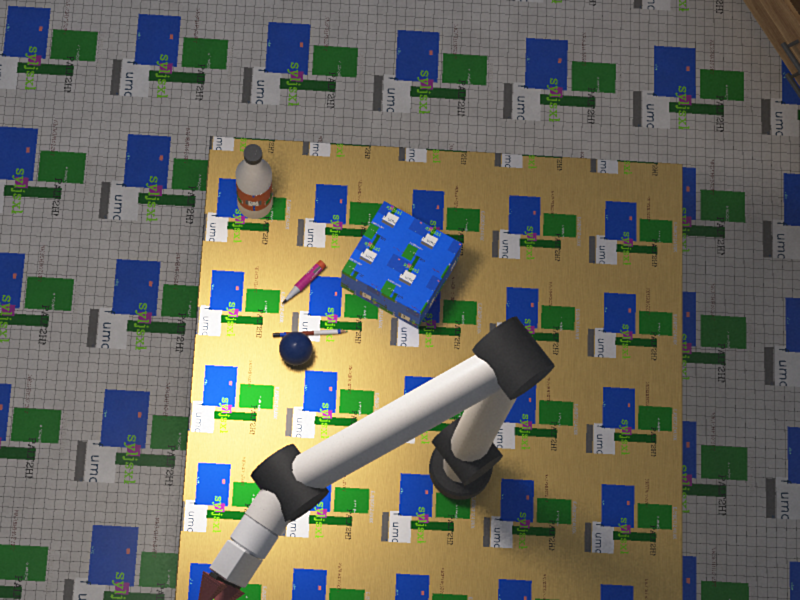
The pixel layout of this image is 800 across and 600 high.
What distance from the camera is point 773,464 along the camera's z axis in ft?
13.552

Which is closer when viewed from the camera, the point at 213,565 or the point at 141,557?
the point at 213,565

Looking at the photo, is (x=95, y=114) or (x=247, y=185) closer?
(x=247, y=185)

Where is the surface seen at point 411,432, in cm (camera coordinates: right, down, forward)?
(1.6, 18.5, 287.2)

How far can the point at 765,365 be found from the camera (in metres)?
4.193

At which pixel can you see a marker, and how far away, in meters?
(306, 279), 3.469 meters

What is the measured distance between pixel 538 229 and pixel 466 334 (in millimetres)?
229

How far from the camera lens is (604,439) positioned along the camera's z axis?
3.428 m

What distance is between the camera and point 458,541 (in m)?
3.363

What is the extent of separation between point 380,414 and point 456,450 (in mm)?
350

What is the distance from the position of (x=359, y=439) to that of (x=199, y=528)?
55.9 centimetres

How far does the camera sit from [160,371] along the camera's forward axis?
162.27 inches

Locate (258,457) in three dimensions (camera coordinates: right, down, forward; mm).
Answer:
(-233, 260, 3387)

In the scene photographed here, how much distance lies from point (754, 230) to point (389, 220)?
1.135 m

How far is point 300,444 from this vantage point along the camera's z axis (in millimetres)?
3398

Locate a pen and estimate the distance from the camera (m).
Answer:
(312, 332), 3.449 m

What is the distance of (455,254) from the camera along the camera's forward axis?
3.423m

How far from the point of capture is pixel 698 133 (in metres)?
4.342

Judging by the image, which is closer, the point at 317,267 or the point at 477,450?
the point at 477,450
